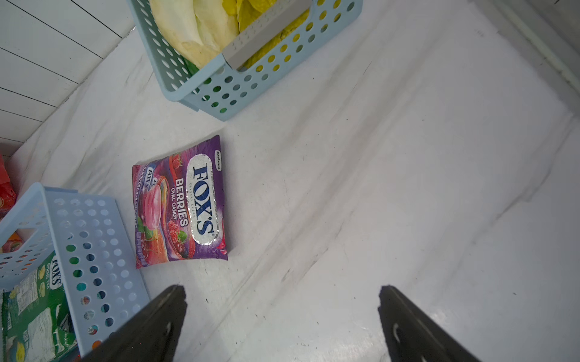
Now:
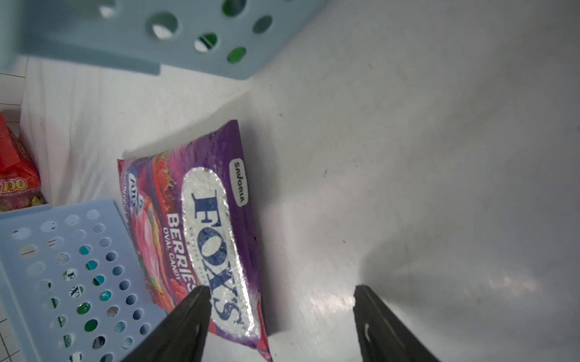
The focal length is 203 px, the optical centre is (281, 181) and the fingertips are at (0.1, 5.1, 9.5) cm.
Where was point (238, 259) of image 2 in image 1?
[214, 195]
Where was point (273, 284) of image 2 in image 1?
[230, 217]
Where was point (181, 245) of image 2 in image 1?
[182, 194]
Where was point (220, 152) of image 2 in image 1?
[210, 147]
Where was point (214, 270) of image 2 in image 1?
[200, 203]
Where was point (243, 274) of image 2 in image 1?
[216, 202]
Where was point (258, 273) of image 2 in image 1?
[223, 207]
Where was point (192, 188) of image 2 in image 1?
[194, 164]
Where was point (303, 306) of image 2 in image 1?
[245, 225]
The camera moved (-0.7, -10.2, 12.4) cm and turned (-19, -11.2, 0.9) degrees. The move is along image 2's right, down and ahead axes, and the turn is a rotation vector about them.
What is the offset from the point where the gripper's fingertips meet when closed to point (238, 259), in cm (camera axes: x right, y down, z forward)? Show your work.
In image 1: (214, 195)
Lens distortion: small
With the camera's turn undone = (214, 195) rotated by (19, 11.2, -0.9) degrees = (254, 128)
Shift in y = 128 - 259 = -131 px
Pixels from centre = 128 - 181 = -53 px
Depth = (focal length · move down - pixels from centre · move ahead) / shift = (203 · (-10.2) - (-53) · 12.4) / (-131) = (-2070.6 - (-657.2)) / (-131) = -1413.4 / (-131) = 10.8 cm
Right of the camera ≈ -2.3 cm
Down from the camera ≈ 3.9 cm
Offset = (right, down, depth) - fingertips = (-2.3, 3.9, 10.8) - (0.1, 5.1, 9.5) = (-2.4, -1.2, 1.3) cm
Between the fingers? no
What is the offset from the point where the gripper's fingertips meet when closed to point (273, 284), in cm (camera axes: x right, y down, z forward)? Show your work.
In image 1: (230, 217)
Lens distortion: small
With the camera's turn undone = (230, 217) rotated by (19, 11.2, -0.9) degrees = (271, 149)
Shift in y = 149 - 284 = -135 px
Pixels from centre = 149 - 181 = -32 px
Depth = (focal length · move down - pixels from centre · move ahead) / shift = (203 · (-10.2) - (-32) · 12.4) / (-135) = (-2070.6 - (-396.8)) / (-135) = -1673.8 / (-135) = 12.4 cm
Right of the camera ≈ -0.5 cm
Down from the camera ≈ 5.9 cm
Offset = (right, down, depth) - fingertips = (-0.5, 5.9, 12.4) - (0.1, 5.1, 9.5) = (-0.6, 0.8, 2.9) cm
Between the fingers? no
